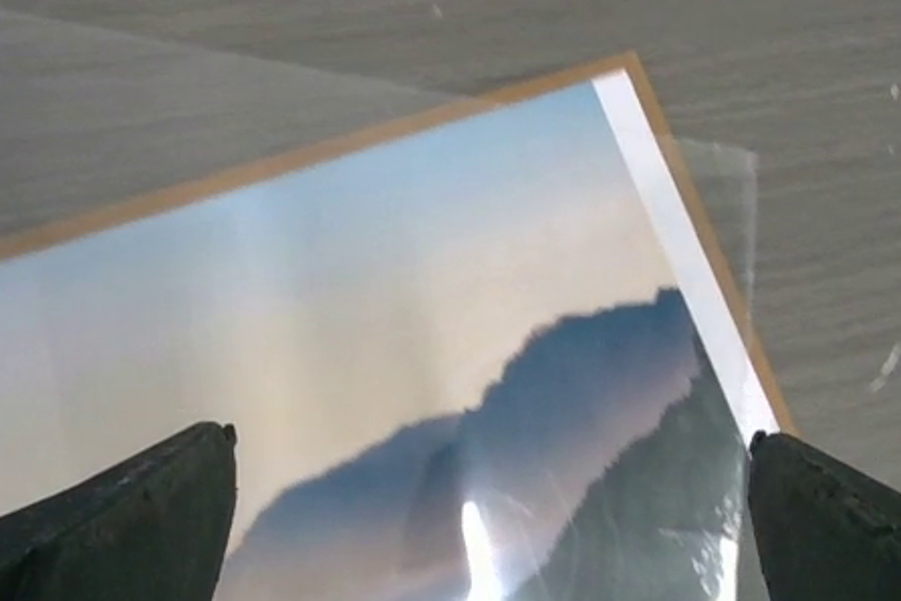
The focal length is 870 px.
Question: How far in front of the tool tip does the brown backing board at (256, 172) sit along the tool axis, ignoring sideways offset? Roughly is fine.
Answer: 163 mm

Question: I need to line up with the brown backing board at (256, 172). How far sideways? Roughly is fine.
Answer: Left 86 mm

